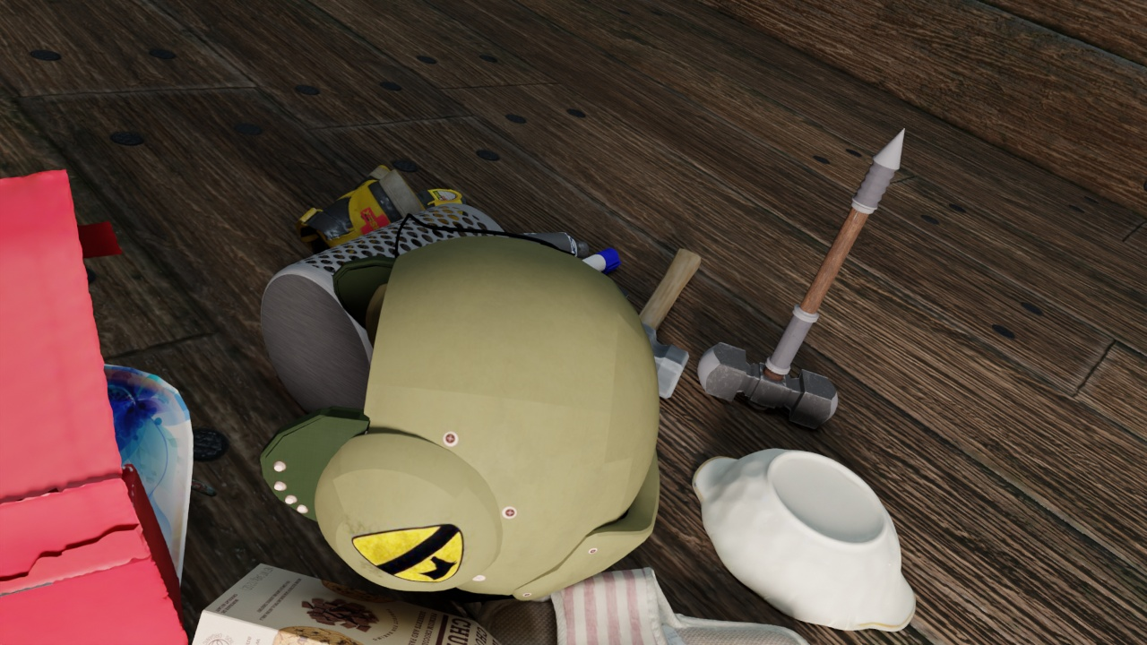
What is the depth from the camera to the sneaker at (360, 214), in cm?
89.9
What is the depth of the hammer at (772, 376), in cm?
81.4
